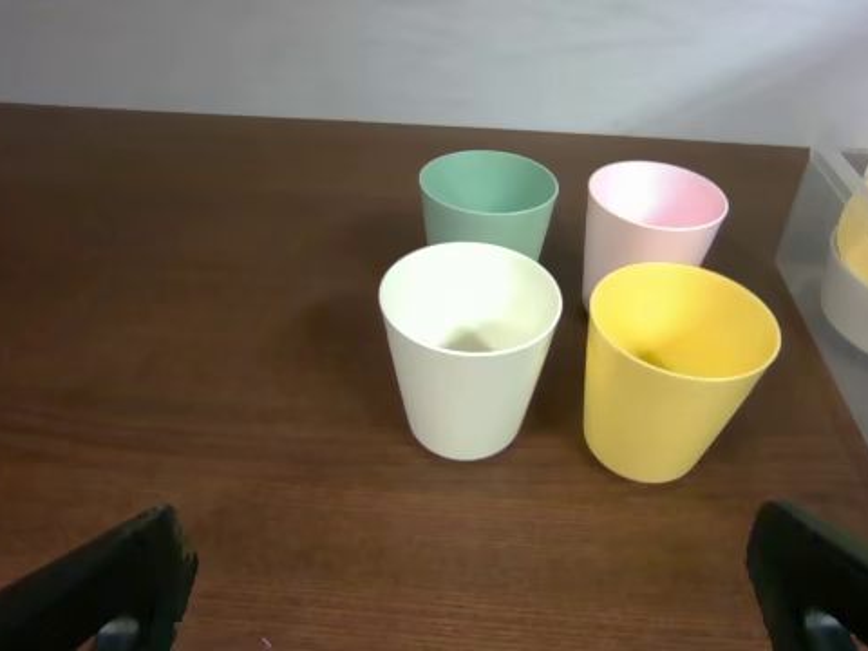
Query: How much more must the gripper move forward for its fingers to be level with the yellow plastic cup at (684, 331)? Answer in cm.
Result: Estimated 18.6 cm.
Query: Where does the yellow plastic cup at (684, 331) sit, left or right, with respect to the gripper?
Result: Should be right.
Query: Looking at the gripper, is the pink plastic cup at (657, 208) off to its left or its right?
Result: It's right for the pink plastic cup at (657, 208).
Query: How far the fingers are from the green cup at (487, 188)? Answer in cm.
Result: I'd put it at 29.7 cm.
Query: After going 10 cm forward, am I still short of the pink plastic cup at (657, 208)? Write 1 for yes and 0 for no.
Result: 1
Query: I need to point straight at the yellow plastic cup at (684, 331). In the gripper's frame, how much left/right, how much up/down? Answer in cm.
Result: It's 10.2 cm to the right and 5.6 cm down in the gripper's frame.
